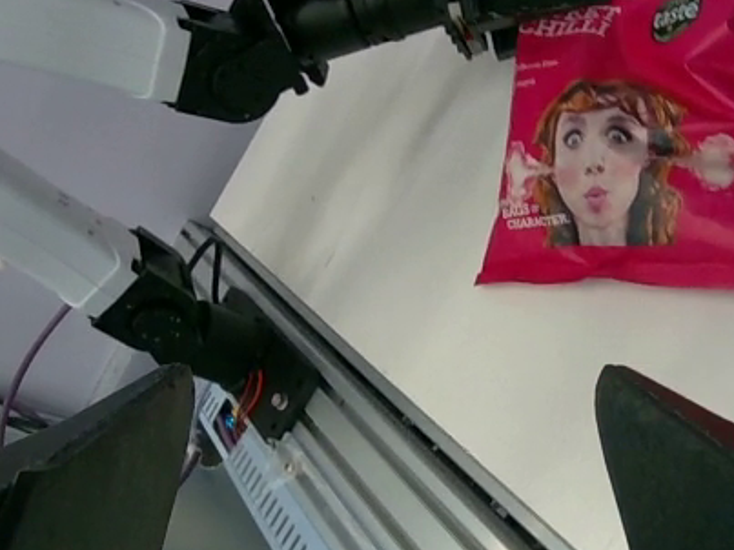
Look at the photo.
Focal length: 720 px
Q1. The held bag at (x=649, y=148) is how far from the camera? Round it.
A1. approx. 35 centimetres

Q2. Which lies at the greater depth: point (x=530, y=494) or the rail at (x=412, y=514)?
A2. the rail at (x=412, y=514)

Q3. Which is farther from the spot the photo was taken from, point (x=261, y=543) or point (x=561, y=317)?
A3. point (x=261, y=543)

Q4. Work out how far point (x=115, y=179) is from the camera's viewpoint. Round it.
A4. approx. 83 centimetres

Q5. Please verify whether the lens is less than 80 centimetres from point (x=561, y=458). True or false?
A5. true

